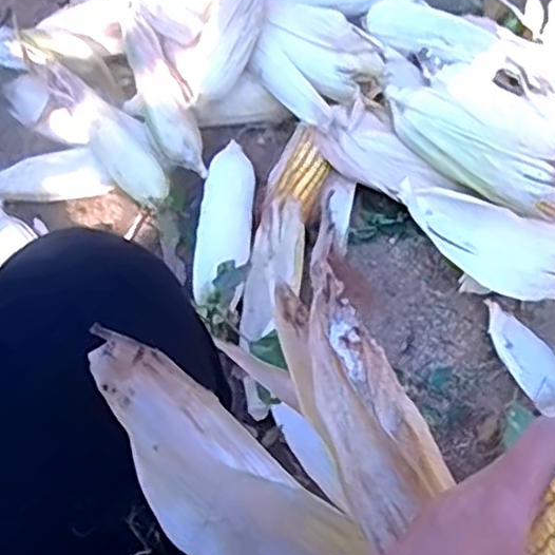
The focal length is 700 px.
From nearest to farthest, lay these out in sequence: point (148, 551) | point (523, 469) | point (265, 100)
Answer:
point (523, 469) < point (148, 551) < point (265, 100)

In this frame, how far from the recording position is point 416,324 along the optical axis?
0.760m

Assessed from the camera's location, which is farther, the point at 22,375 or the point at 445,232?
the point at 445,232

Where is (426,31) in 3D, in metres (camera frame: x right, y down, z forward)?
(0.166, -0.268, 0.812)

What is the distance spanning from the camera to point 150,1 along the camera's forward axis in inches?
33.05

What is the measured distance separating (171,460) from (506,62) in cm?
64.8

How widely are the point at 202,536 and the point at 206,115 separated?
588 mm

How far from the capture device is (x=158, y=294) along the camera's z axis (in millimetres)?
351

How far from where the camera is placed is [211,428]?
11.93 inches

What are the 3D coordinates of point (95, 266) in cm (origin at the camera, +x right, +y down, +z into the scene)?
(-8.5, -0.4, 33.4)

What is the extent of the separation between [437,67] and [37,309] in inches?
23.56

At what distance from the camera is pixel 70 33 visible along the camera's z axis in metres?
0.870

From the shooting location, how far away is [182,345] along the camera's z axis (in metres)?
0.368

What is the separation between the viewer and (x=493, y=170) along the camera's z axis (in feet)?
2.435

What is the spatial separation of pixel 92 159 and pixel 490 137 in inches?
16.69

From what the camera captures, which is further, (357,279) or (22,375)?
(357,279)

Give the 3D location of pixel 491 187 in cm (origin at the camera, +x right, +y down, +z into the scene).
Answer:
(22.5, -9.2, 74.8)

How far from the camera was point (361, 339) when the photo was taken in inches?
12.62

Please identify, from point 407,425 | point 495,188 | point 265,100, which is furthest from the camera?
point 265,100

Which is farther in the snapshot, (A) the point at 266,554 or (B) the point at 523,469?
(A) the point at 266,554

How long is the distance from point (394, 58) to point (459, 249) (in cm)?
23.0

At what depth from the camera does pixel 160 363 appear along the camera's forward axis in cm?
29.8

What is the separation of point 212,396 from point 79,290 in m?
0.084
